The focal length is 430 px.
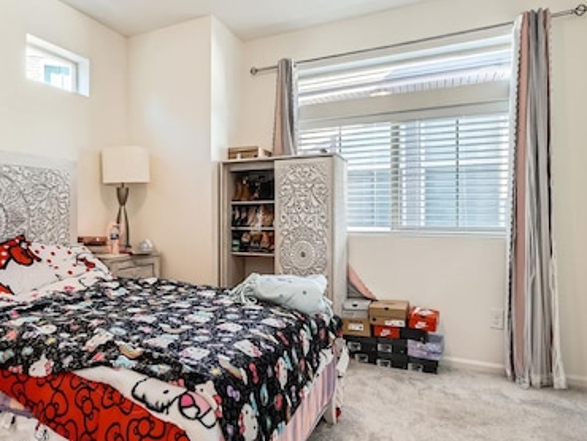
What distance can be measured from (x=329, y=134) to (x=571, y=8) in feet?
5.51

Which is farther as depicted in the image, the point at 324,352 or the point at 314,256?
the point at 314,256

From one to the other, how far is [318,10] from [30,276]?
2.78m

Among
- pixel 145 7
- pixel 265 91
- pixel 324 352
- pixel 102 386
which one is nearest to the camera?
pixel 102 386

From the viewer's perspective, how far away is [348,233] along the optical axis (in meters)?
3.59

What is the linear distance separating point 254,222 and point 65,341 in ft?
7.74

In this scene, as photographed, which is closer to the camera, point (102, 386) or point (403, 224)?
point (102, 386)

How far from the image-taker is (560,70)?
10.4ft

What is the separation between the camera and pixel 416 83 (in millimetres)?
3471

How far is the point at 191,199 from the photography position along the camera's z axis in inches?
132

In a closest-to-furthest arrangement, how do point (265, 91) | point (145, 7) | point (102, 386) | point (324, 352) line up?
point (102, 386)
point (324, 352)
point (145, 7)
point (265, 91)

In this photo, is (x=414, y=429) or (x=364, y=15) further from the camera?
(x=364, y=15)

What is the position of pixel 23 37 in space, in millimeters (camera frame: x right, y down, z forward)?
(-1781, -1209, 2542)

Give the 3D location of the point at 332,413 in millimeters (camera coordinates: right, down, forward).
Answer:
(170, 977, 2247)

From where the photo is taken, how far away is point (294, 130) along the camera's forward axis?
11.8 ft

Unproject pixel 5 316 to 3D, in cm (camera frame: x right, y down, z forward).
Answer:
(-114, 38, 150)

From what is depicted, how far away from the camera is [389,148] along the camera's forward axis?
3553 mm

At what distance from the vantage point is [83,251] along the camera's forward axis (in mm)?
2517

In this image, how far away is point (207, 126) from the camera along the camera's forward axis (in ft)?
10.9

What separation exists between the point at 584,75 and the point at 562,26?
354mm

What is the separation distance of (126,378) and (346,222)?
8.75ft

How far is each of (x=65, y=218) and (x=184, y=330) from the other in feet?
5.83

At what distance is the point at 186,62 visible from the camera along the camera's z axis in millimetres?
3359
